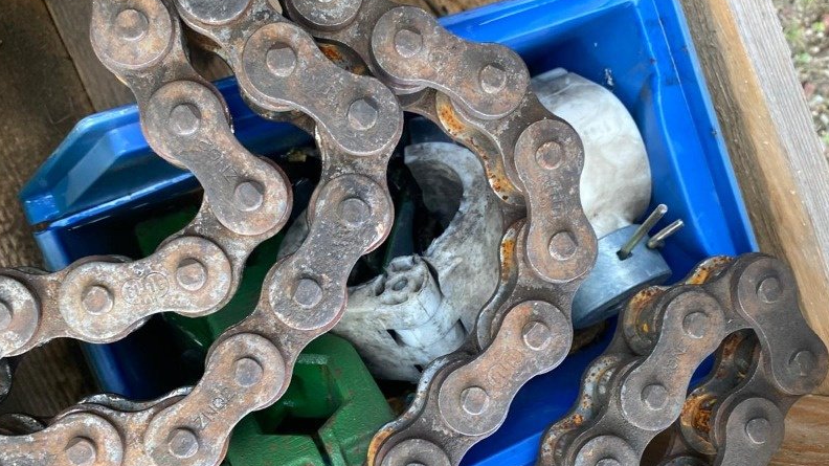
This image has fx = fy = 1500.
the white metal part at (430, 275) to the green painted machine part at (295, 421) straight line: 61 millimeters
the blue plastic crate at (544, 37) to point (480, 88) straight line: 73 millimeters
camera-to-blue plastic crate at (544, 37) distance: 473 millimeters
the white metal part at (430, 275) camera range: 446 millimeters
